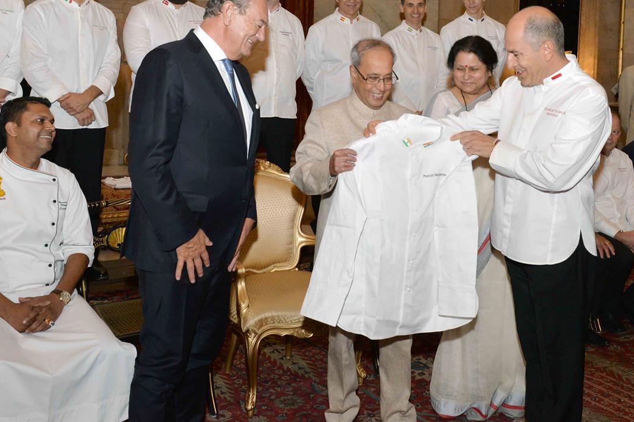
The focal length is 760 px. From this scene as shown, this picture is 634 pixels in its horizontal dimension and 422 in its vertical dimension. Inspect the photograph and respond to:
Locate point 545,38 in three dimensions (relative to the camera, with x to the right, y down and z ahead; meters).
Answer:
(0.80, -0.60, 2.67)

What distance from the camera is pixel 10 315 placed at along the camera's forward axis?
113 inches

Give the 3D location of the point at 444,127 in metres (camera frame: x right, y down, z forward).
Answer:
(0.49, -0.32, 2.96)

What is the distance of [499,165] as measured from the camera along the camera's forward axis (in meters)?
2.75

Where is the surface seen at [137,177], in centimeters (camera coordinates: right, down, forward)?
(-58, -11, 244)

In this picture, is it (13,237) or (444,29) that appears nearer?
(13,237)

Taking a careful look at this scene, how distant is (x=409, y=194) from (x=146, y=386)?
1.20 m

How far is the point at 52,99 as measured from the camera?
4.05 m

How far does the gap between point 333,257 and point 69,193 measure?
1.20 m

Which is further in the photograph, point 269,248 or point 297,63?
point 297,63

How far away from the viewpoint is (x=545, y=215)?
110 inches

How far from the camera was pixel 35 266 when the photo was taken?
3.11 m

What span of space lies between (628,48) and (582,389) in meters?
6.61

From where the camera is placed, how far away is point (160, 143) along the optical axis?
2399 millimetres

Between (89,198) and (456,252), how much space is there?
224 centimetres

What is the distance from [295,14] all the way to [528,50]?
6.53m

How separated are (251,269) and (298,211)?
1.34 ft

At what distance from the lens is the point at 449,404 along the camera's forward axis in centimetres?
349

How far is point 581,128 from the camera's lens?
2.62 metres

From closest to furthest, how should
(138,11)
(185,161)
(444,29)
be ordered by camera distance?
(185,161)
(138,11)
(444,29)

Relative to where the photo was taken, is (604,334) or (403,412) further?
(604,334)

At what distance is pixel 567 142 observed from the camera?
2.62 meters

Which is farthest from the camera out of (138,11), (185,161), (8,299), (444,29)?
(444,29)
